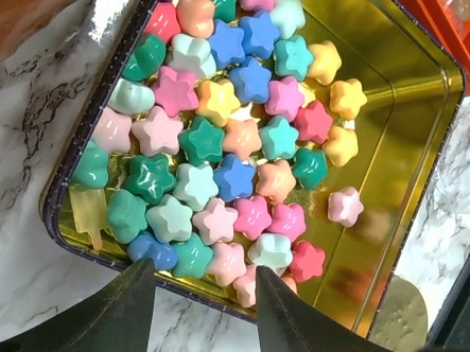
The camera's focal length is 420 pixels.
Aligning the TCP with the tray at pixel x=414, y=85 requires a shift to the right.
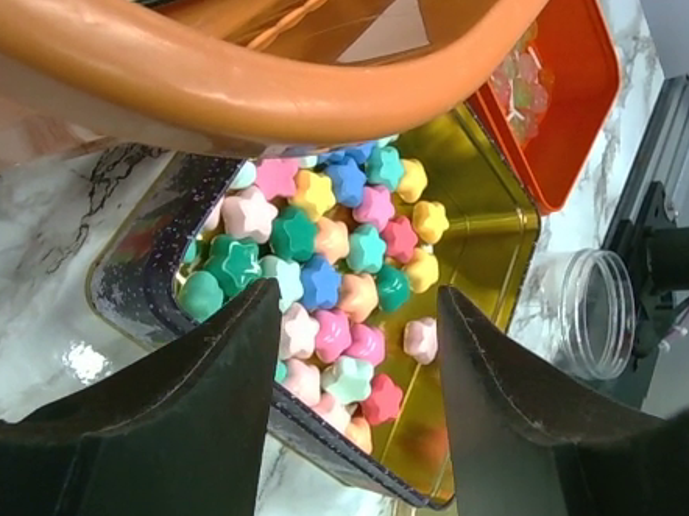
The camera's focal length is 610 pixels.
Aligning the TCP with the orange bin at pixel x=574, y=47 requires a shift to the right.
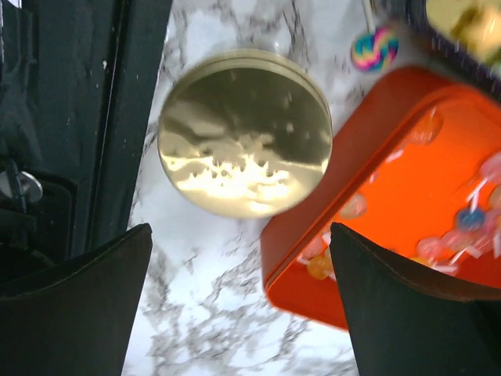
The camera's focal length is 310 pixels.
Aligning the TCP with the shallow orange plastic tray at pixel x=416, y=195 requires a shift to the right.
